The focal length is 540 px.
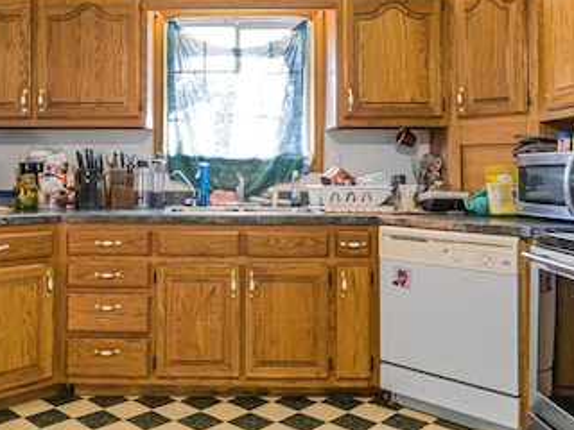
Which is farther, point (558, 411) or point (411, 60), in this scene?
point (411, 60)

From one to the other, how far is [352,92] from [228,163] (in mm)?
852

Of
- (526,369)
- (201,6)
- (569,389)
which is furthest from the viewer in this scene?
(201,6)

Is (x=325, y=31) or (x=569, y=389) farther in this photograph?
(x=325, y=31)

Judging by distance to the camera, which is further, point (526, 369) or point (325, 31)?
point (325, 31)

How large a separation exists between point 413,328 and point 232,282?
85 cm

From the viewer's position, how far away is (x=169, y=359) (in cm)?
263

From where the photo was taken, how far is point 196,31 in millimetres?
3254

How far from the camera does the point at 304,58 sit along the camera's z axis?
11.0 ft

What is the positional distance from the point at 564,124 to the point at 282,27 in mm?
1618

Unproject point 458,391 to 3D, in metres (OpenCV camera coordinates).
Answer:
(0.71, 0.74, 2.55)

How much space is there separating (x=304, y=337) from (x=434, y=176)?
125 cm

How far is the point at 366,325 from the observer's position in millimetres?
2740

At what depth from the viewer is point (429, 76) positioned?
306 centimetres

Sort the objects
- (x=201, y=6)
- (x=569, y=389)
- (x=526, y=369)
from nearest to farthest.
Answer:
(x=569, y=389) → (x=526, y=369) → (x=201, y=6)

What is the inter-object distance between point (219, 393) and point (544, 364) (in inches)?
55.7

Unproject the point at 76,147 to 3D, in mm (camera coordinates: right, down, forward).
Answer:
(-1284, -409, 3135)

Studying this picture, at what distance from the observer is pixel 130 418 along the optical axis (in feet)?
7.99

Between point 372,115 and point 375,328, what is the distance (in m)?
1.13

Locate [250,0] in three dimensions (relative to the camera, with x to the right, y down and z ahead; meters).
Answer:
(-0.21, -1.21, 2.96)

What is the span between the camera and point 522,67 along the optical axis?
2.86 m

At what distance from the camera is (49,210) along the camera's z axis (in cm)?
270

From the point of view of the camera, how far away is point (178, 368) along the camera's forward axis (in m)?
2.64
